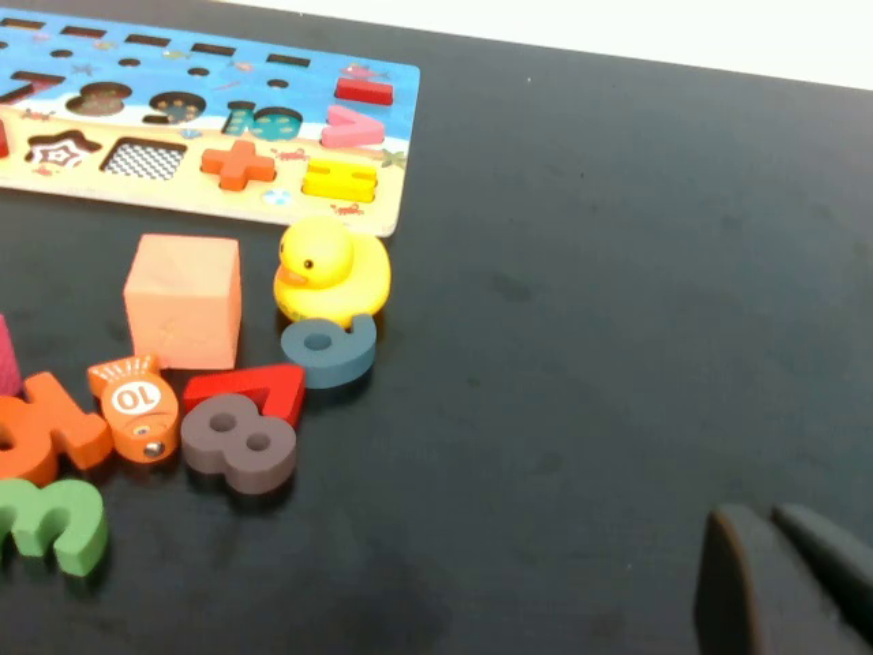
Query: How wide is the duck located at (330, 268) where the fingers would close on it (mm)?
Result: About 37 millimetres, judging by the image.
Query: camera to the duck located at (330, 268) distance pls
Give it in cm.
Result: Close to 26.1 centimetres.
